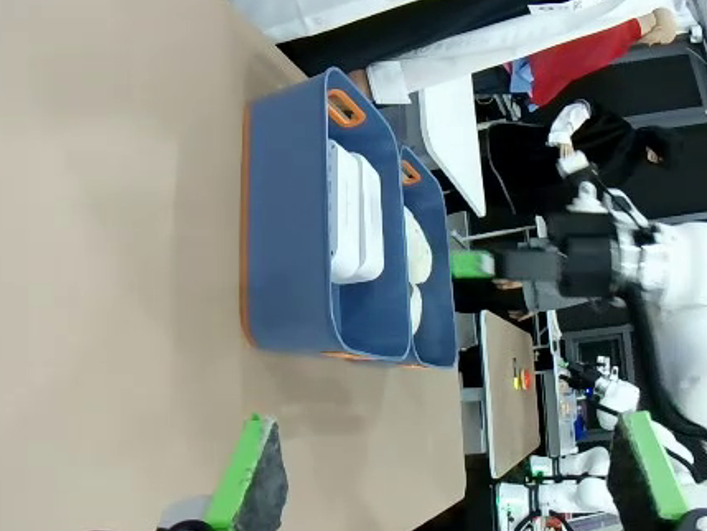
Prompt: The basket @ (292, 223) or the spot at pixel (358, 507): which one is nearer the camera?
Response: basket @ (292, 223)

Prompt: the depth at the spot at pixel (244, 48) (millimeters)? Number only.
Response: 598

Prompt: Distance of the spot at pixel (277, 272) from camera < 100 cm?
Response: Yes

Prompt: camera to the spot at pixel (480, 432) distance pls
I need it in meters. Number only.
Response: 2.10

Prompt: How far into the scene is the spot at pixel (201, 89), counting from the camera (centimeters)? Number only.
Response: 52

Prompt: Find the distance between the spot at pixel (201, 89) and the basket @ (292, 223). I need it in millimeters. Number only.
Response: 151

